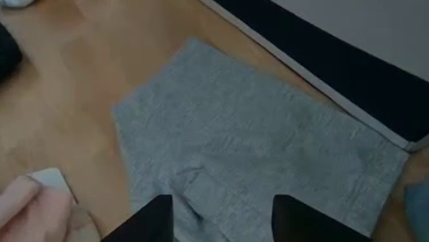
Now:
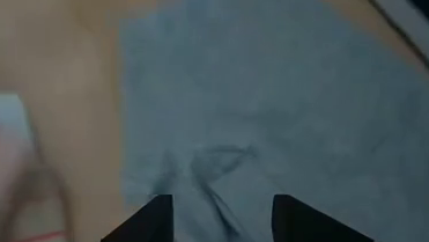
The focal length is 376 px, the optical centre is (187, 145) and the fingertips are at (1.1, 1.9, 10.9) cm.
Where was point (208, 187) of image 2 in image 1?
[182, 195]
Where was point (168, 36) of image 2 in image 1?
[143, 107]
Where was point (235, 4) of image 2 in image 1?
[183, 76]
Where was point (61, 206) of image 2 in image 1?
[96, 228]
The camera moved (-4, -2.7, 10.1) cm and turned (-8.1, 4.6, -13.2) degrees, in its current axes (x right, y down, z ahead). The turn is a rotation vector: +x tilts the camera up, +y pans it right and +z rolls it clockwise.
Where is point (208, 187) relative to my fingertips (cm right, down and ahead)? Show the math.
Same point in image 1: (182, 195)
Lens distortion: small
Without the rotation = (182, 195) rotated by (8.1, -4.6, 13.2) degrees = (147, 136)
Parallax in x = 147 − 208 = -61 px
Pixels from centre = 147 − 187 = -40 px
Depth = (focal length × move right − pixels from centre × move ahead) ÷ parallax = (376 × (-4) − (-40) × 10.1) ÷ (-61) = (-1504 − (-404)) ÷ (-61) = -1100 ÷ (-61) = 18.0 cm
Right of the camera = (x − centre x) × depth ÷ focal length = (208 − 187) × 18.0 ÷ 376 = 1.0 cm
Down from the camera = (y − centre y) × depth ÷ focal length = (187 − 145) × 18.0 ÷ 376 = 2.0 cm
From the fingertips = (right, down, depth) − fingertips = (1.0, 2.0, 18.0) − (1.1, 1.9, 10.9) = (-0.1, 0.1, 7.1) cm
Between the fingers? no
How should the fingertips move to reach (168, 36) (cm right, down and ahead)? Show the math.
Same point in image 1: (143, 107)
Lens distortion: small
Without the rotation = (143, 107) rotated by (8.1, -4.6, 13.2) degrees = (127, 39)
Parallax in x = 127 − 168 = -41 px
Pixels from centre = 127 − 187 = -60 px
Depth = (focal length × move right − pixels from centre × move ahead) ÷ parallax = (376 × (-4) − (-60) × 10.1) ÷ (-41) = (-1504 − (-606)) ÷ (-41) = -898 ÷ (-41) = 21.9 cm
Right of the camera = (x − centre x) × depth ÷ focal length = (168 − 187) × 21.9 ÷ 376 = -1.1 cm
Down from the camera = (y − centre y) × depth ÷ focal length = (36 − 145) × 21.9 ÷ 376 = -6.3 cm
From the fingertips = (right, down, depth) − fingertips = (-1.1, -6.3, 21.9) − (1.1, 1.9, 10.9) = (-2.2, -8.2, 11.0) cm
Between the fingers? no
